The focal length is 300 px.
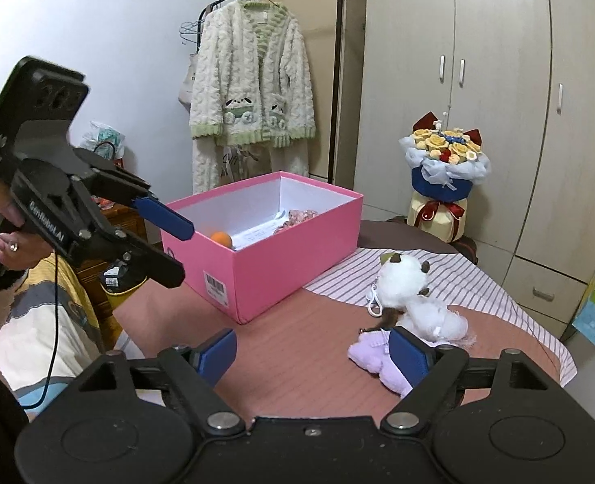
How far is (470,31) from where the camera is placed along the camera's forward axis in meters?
0.72

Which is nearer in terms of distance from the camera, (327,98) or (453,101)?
(453,101)

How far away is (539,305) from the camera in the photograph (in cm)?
87.5

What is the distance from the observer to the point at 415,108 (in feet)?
3.18

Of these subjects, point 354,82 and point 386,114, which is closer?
point 386,114

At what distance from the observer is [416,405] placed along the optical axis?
0.06 meters

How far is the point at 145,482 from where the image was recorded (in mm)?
33

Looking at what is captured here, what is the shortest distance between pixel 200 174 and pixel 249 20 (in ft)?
2.26

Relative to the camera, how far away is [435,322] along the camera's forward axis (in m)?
0.32

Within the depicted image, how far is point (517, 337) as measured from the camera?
0.35 metres

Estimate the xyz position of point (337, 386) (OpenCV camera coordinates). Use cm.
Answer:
(4.2, 15.4, 29.7)

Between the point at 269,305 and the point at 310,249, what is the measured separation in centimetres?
10.0

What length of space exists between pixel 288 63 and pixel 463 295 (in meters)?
1.16

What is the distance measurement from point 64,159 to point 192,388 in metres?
0.21

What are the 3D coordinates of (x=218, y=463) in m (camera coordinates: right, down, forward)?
(-0.015, 0.039, 0.042)

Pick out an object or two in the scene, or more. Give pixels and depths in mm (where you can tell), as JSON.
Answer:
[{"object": "white cat", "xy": [402, 278], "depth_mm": 387}, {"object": "flower bouquet", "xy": [447, 180], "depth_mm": 755}, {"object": "orange ball", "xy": [222, 238]}, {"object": "knitted cardigan", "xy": [251, 86], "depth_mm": 1087}, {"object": "pink box", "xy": [284, 258], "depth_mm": 398}, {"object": "striped cloth", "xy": [451, 278], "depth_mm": 497}]

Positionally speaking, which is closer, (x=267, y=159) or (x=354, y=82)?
(x=354, y=82)

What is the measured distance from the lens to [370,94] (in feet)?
3.47
